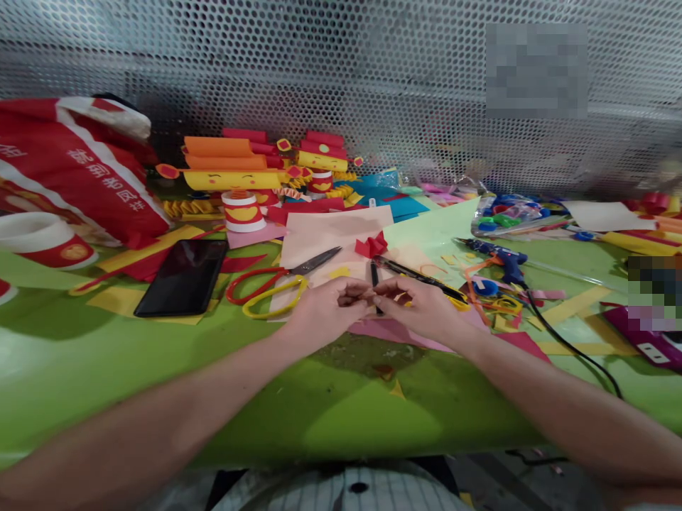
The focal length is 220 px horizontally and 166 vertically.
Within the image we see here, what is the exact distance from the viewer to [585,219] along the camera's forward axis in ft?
1.83

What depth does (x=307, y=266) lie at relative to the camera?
356 millimetres

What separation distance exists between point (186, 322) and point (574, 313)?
0.55m

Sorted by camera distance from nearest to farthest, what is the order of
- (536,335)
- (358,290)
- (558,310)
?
(358,290) < (536,335) < (558,310)

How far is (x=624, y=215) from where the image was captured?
0.56 m

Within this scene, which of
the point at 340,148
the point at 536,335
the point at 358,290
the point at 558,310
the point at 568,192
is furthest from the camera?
the point at 568,192

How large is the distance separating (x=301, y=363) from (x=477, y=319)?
0.810ft

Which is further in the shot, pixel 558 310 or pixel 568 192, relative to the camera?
pixel 568 192

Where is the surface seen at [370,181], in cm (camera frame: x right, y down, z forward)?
(7.4, -24.4, 56.0)

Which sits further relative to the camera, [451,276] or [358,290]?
[451,276]

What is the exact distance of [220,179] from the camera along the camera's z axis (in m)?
0.35

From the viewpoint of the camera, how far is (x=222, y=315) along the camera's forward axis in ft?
0.95

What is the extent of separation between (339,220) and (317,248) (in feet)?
0.34

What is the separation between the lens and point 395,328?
28.5 centimetres

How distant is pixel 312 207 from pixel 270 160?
0.14 meters

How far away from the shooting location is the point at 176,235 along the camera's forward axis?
388mm

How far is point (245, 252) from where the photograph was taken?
385 mm

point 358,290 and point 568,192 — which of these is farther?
point 568,192

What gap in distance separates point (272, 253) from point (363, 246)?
0.16 m

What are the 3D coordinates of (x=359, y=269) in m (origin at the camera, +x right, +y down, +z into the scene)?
(0.030, 0.029, 0.360)

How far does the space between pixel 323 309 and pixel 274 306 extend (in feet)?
0.37

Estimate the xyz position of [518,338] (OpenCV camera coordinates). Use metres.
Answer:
(0.236, 0.145, 0.287)

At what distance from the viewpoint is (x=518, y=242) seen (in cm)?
46.8
